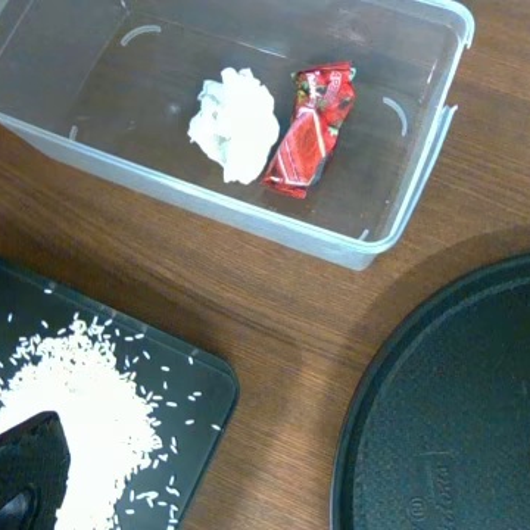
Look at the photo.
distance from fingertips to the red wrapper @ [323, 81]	34.7 centimeters
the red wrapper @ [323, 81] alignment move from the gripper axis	right by 1.7 centimeters; up by 3.6 centimeters
